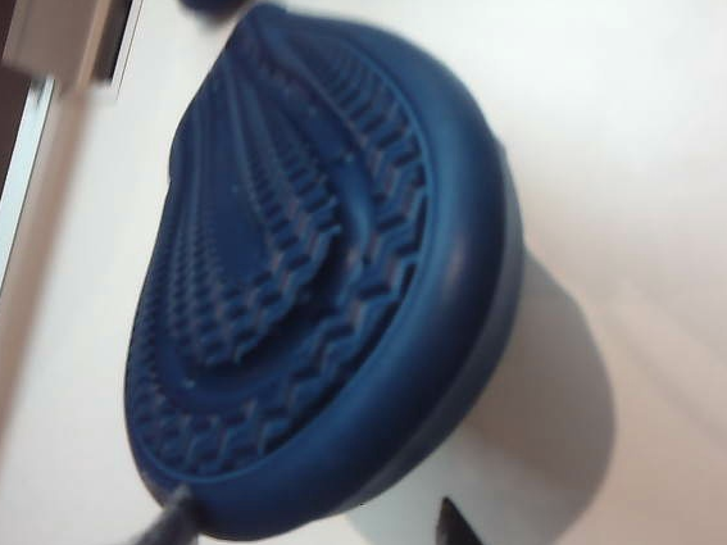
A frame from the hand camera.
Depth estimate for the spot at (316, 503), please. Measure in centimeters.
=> about 9.0 cm
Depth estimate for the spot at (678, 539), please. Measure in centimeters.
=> about 14.6 cm
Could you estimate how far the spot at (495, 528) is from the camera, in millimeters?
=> about 180 mm
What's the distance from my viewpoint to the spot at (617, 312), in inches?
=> about 6.5 in
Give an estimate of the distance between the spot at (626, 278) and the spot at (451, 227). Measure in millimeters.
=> about 98 mm
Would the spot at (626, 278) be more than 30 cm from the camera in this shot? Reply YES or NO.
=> NO
